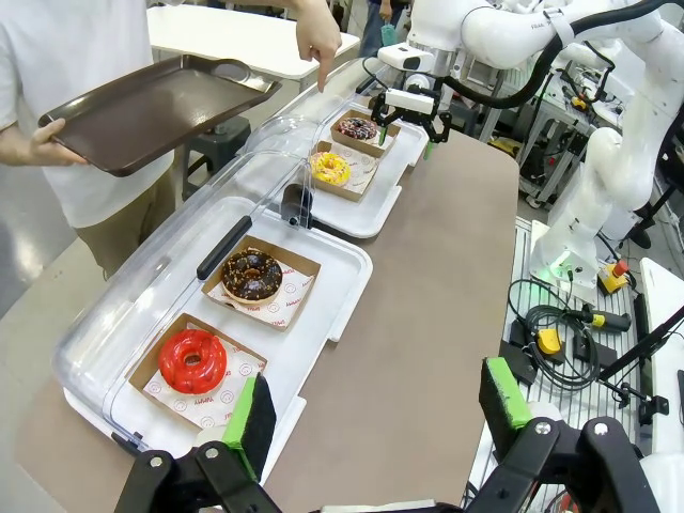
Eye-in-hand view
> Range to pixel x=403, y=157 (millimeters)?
883 mm
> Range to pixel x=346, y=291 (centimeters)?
61.7 cm
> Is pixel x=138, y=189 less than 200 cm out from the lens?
yes
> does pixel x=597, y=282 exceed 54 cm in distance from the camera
yes
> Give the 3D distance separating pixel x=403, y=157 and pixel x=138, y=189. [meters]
0.615 m
